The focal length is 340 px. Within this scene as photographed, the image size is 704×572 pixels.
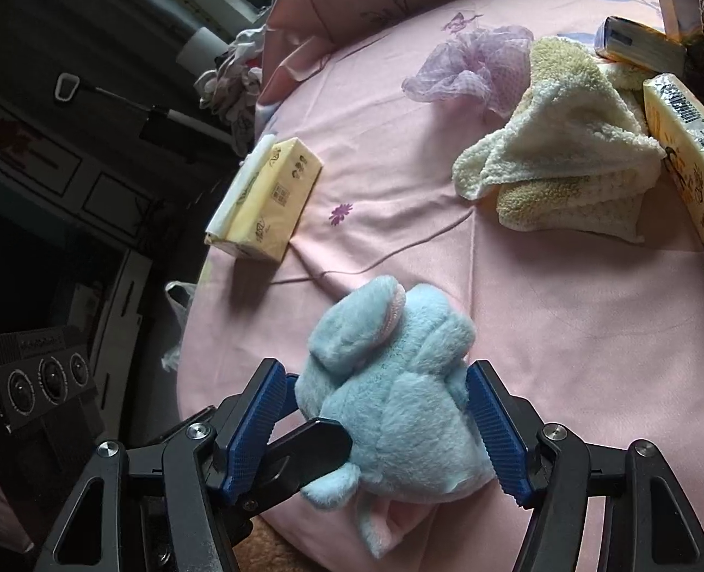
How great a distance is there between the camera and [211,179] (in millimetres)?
1885

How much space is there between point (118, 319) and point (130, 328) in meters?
0.090

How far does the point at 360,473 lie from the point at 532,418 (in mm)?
58

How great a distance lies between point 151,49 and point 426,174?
141.3 cm

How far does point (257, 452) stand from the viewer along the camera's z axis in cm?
8.3

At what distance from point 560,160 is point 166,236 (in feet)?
7.526

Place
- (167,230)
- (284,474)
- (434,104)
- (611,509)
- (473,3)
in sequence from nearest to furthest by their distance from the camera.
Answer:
(611,509) < (284,474) < (434,104) < (473,3) < (167,230)

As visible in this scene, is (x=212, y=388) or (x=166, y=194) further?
(x=166, y=194)

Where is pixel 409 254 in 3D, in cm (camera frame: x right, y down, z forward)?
(3.8, -2.1, 21.6)

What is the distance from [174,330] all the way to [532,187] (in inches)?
67.73

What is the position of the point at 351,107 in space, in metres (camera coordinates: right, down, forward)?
(-0.004, -0.207, 0.352)

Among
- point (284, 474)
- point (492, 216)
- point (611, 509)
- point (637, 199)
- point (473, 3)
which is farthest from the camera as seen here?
point (473, 3)

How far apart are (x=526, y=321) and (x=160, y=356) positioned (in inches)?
71.89

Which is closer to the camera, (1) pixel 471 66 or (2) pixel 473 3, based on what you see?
(1) pixel 471 66

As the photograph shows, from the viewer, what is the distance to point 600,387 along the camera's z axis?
11.0 cm

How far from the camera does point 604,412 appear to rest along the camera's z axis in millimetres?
105

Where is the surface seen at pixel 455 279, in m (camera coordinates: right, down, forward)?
(0.059, -0.003, 0.185)

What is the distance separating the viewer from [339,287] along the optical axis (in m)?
0.237

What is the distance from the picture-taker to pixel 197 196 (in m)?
2.044

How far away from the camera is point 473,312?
170mm

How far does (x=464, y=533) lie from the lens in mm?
120

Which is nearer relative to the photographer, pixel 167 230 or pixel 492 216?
pixel 492 216

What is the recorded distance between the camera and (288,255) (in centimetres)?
31.2
